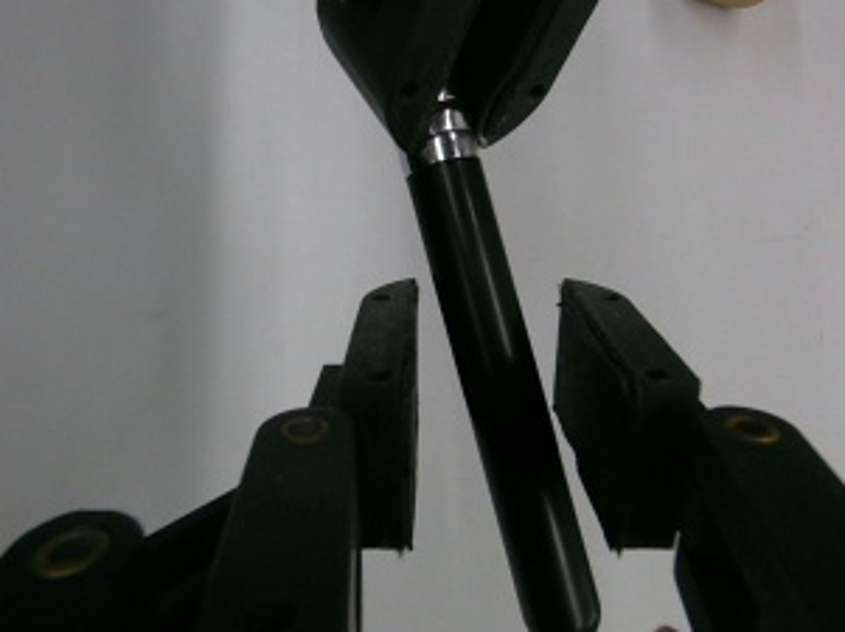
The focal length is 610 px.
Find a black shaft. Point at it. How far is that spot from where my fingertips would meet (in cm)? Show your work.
Where the fingertips would meet: pixel (485, 329), depth ≈ 11.2 cm
Black shaft: pixel (453, 203), depth ≈ 9.2 cm
Forward = object depth − fingertip depth = 9.2 − 11.2 = -2.0 cm
Right of the fingertips ≈ -0.6 cm
Down from the fingertips ≈ -2.0 cm
Distance = √(forward² + right² + down²) = √((-2.0)² + (-0.6)² + (-2.0)²) = 2.9 cm
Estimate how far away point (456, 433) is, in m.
0.209
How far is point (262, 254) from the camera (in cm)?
18.1
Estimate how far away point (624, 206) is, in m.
0.265
